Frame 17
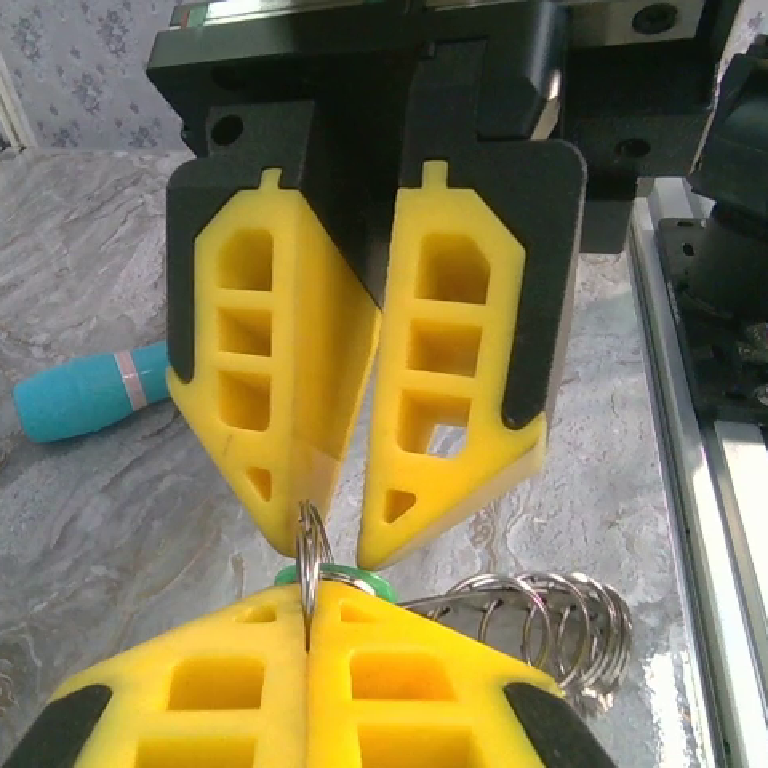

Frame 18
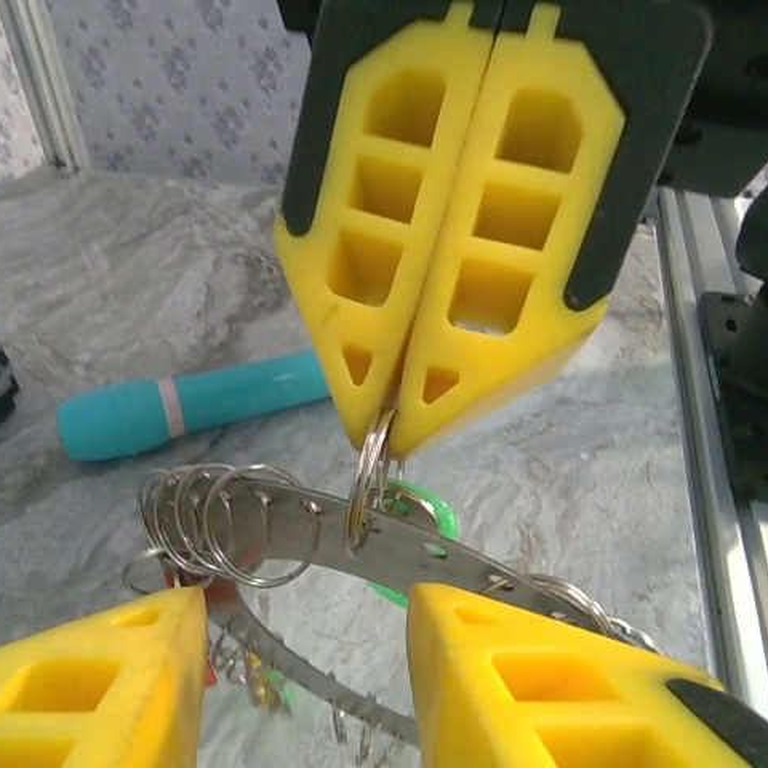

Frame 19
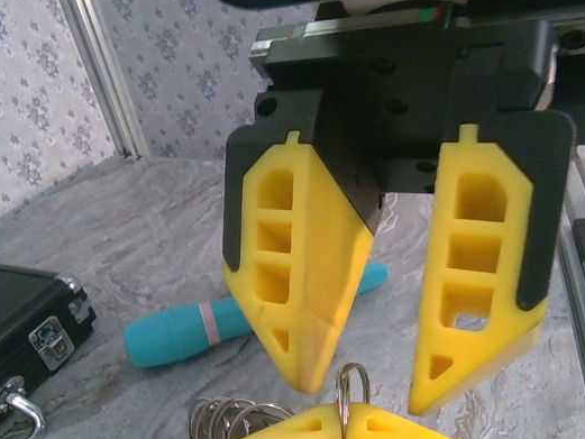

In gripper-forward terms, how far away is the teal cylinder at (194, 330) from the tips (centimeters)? 22.6 cm more.
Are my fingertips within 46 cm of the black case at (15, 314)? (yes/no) Yes
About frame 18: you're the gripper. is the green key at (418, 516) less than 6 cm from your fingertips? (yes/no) Yes
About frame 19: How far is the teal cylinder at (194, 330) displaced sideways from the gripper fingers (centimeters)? Roughly 11.6 cm to the left.
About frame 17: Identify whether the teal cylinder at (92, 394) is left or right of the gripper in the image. Easy: left.
